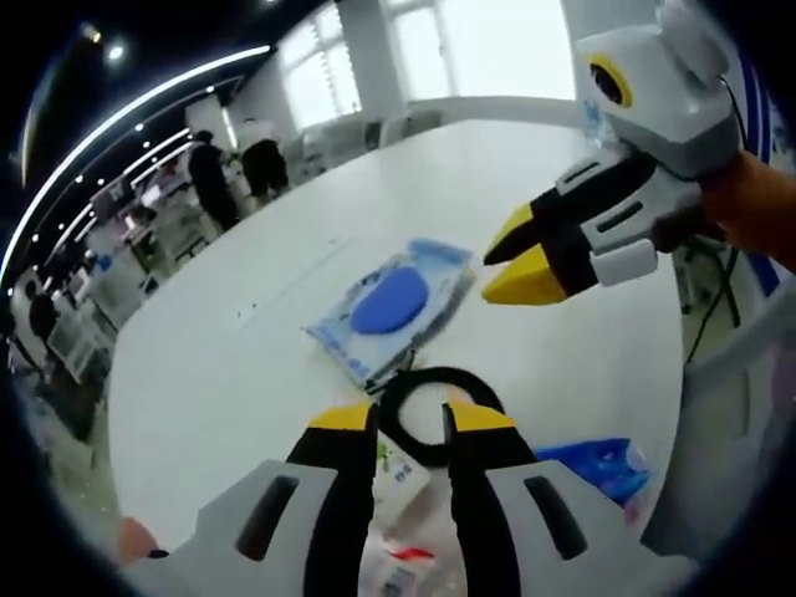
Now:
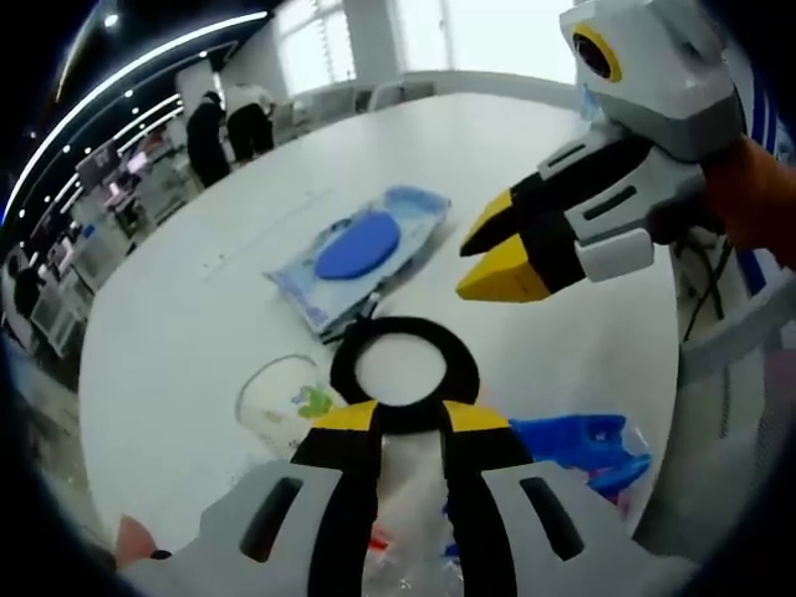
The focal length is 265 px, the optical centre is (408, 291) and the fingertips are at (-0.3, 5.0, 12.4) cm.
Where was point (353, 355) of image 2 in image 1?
[396, 404]
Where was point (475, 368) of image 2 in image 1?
[501, 407]
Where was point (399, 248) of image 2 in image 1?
[429, 303]
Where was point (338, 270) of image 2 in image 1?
[374, 324]
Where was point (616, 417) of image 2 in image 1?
[622, 439]
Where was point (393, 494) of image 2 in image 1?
[430, 516]
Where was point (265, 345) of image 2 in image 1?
[311, 396]
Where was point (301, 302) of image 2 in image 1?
[342, 355]
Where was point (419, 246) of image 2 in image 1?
[447, 301]
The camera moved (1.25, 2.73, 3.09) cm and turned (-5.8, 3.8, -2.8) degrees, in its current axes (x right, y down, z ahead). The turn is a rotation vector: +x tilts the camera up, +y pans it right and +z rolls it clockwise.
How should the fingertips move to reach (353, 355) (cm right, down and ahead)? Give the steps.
Same point in image 1: (396, 404)
Lens distortion: small
Corrected for the turn = (396, 404) rotated by (5.8, -3.8, 2.8) degrees = (374, 373)
Parallax in x = 374 - 353 = 21 px
Pixels from centre = 374 - 408 = -34 px
Depth = (focal length × move right - pixels from centre × move ahead) / parallax = (265 × 1.25 - (-34) × 3.09) / 21 = (331.25 - (-105.06)) / 21 = 436.31 / 21 = 20.8 cm
Right of the camera ≈ -4.5 cm
Down from the camera ≈ 5.2 cm
Offset = (right, down, depth) - fingertips = (-4.5, 5.2, 20.8) - (-0.3, 5.0, 12.4) = (-4.2, 0.2, 8.4) cm
Between the fingers? no
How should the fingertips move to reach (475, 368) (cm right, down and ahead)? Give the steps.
Same point in image 1: (501, 407)
Lens distortion: too large to triangulate
Depth by eye ≈ 18.8 cm
Right of the camera ≈ 5.0 cm
Down from the camera ≈ 5.8 cm
Offset = (right, down, depth) - fingertips = (5.0, 5.8, 18.8) - (-0.3, 5.0, 12.4) = (5.3, 0.8, 6.4) cm
Between the fingers? no
